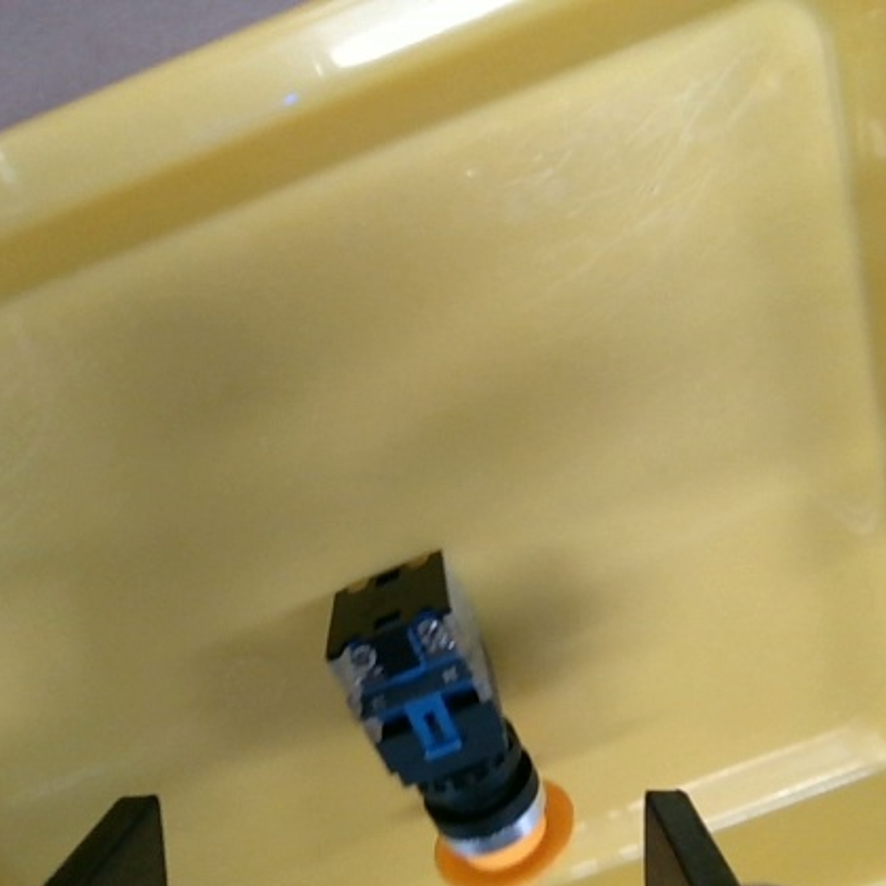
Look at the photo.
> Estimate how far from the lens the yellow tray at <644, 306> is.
about 18.2 cm
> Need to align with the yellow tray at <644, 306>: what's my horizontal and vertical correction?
5.3 cm to the right, 10.2 cm up
